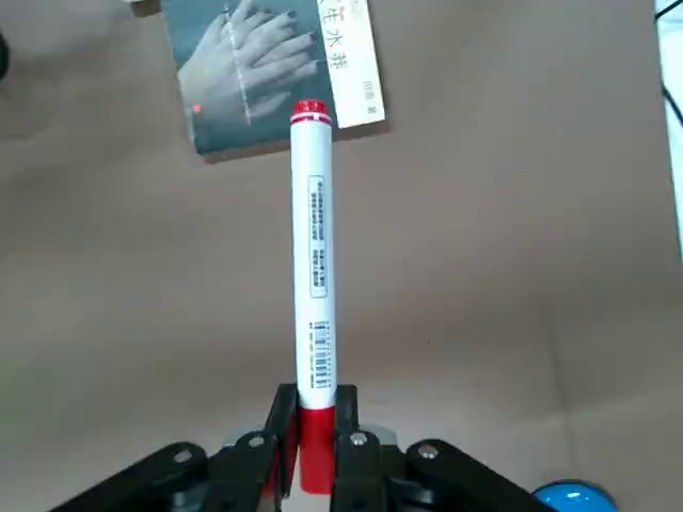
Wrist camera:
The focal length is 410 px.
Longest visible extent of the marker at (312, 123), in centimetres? 14.3 cm
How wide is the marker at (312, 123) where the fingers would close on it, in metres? 0.015 m
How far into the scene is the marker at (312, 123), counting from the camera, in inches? 6.0 in
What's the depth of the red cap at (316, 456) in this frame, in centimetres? 14.6 cm
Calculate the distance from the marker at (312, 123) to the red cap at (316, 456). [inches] 4.7 in
